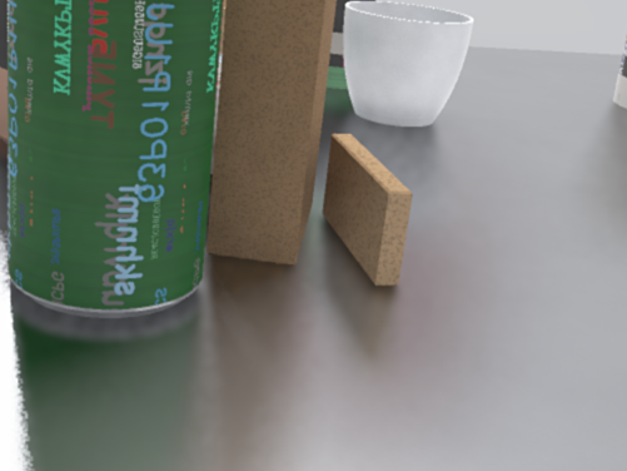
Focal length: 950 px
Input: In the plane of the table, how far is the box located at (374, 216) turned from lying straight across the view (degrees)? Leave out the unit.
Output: 75
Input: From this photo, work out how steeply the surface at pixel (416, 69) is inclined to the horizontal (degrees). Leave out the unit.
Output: 81
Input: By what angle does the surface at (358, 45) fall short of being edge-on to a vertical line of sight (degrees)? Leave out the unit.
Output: 6
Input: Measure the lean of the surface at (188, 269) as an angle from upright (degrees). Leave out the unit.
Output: 0
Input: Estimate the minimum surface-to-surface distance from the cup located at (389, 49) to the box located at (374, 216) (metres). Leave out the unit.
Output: 0.165
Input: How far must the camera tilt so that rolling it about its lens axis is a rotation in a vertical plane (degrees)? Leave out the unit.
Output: 21
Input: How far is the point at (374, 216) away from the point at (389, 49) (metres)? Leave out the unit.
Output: 0.229
